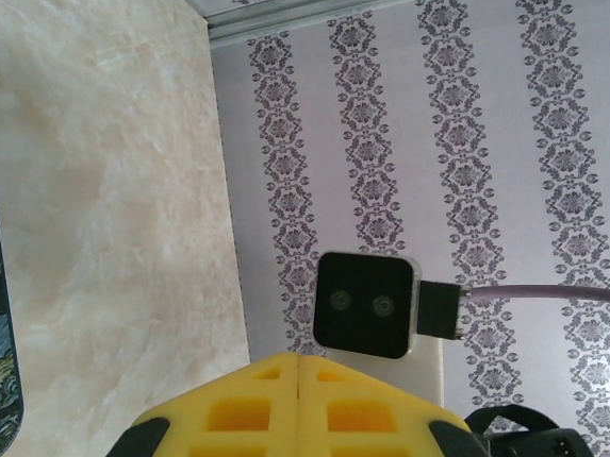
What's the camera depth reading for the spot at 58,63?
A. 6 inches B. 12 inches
B
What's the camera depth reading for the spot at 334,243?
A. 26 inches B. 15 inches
A
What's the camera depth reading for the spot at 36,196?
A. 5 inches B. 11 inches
B
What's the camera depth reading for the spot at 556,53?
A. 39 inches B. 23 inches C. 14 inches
B
